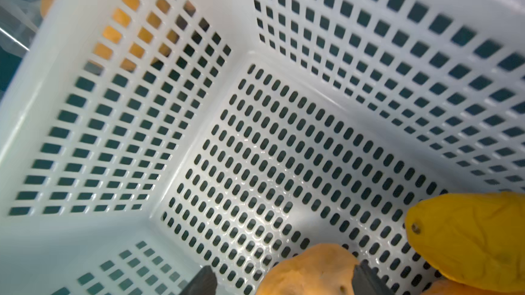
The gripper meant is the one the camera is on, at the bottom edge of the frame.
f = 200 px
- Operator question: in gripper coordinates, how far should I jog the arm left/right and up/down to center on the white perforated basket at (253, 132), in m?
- Move the gripper 0.027 m left and 0.029 m up.
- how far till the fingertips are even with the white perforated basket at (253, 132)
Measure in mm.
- Roughly 126 mm.
